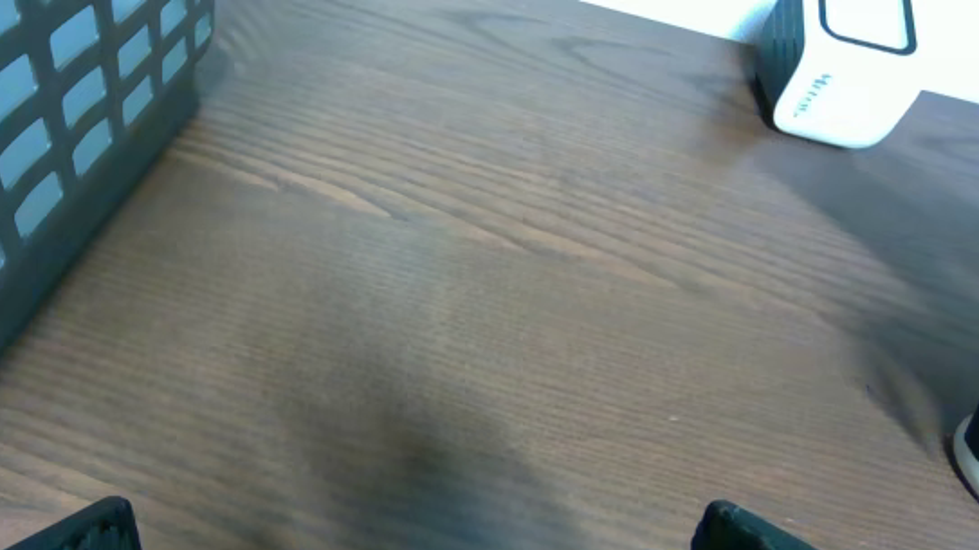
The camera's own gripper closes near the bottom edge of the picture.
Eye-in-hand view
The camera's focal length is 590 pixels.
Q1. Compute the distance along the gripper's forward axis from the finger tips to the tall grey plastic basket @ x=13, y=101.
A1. Approx. 11.1 cm.

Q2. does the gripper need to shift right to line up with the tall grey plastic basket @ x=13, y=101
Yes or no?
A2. no

